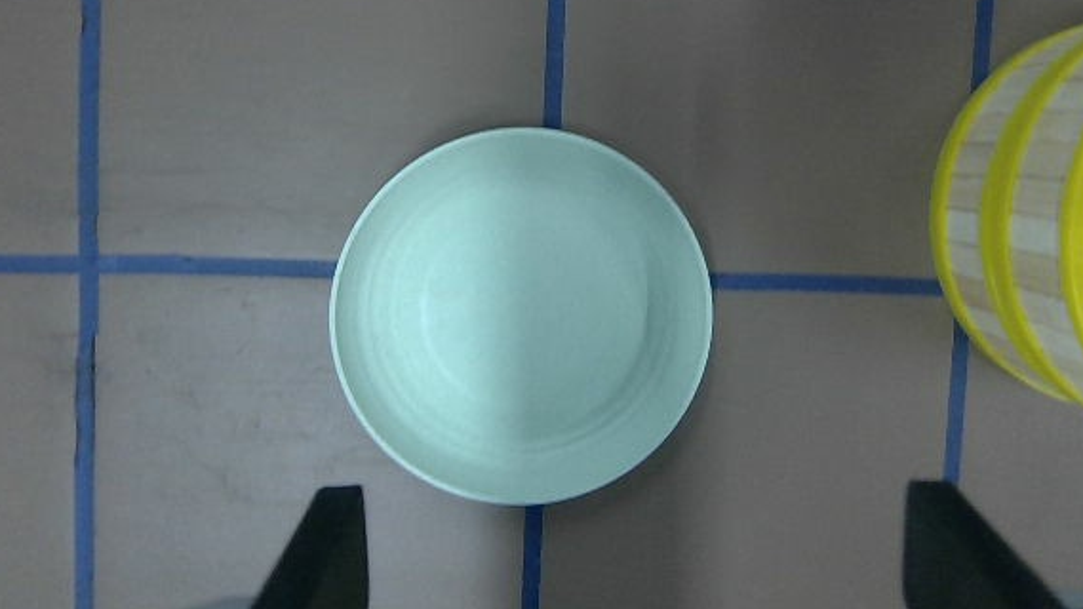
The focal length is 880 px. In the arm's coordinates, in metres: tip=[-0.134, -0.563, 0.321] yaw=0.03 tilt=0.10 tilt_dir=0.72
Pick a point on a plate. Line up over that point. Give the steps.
Plate: at (524, 294)
Where the gripper would land: (537, 268)
Offset right in the image ≈ -0.007 m
Offset up in the image ≈ -0.014 m
Image right, in the arm's axes = (cos(yaw), sin(yaw)) = (cos(0.03), sin(0.03)) = (1.000, 0.030)
Image up, in the arm's axes = (-sin(yaw), cos(yaw)) = (-0.030, 1.000)
Move = offset right * image right + offset up * image up = -0.007 * (1.000, 0.030) + (-0.014) * (-0.030, 1.000) = (-0.007, -0.014) m
New position = tip + move = (-0.134, -0.563) + (-0.007, -0.014) = (-0.141, -0.577) m
Length of the move = sqrt((-0.007)^2 + (-0.014)^2) = 0.016 m
Lined up already (within 0.02 m)? 0.016 < 0.02, so yes
